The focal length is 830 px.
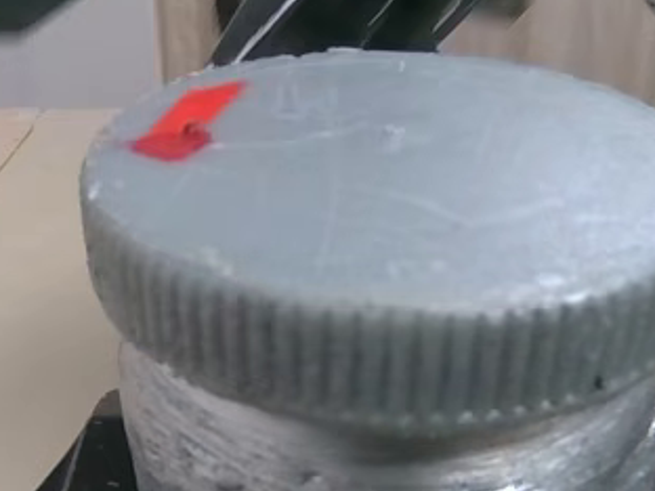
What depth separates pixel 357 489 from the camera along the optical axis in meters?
0.055

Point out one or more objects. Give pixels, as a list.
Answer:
- ribbed grey lid (399, 238)

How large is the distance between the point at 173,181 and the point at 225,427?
0.059 feet

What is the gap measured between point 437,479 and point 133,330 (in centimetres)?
2.3

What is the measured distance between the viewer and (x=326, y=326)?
5.1 cm

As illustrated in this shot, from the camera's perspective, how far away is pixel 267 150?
0.064 metres

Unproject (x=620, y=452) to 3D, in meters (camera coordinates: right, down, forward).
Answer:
(0.021, 0.015, 0.059)

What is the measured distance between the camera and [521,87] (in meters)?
0.073

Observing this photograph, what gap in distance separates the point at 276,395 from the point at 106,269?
15 millimetres

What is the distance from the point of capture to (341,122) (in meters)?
0.067

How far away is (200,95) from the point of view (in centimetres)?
7.2

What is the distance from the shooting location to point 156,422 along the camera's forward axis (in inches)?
2.35

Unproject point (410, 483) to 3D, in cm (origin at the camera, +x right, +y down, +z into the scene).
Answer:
(0.6, 1.6, 5.4)

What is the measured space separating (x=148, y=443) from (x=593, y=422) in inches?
1.28

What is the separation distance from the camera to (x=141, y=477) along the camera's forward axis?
0.065 m
